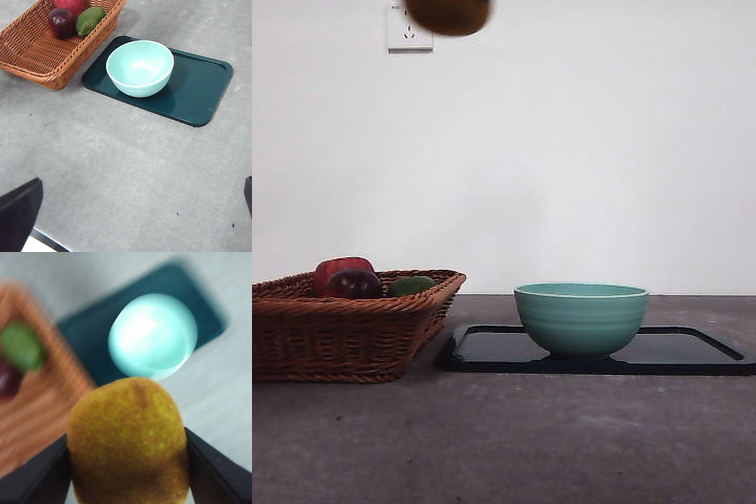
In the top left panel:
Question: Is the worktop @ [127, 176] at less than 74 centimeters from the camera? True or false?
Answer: True

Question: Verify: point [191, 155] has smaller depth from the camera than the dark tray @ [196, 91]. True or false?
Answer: True

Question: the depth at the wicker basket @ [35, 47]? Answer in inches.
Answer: 24.6 inches

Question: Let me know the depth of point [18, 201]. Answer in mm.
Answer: 105 millimeters

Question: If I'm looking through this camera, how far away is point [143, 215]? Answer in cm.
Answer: 38.9 centimeters

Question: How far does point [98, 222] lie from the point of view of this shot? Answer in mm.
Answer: 392 millimeters

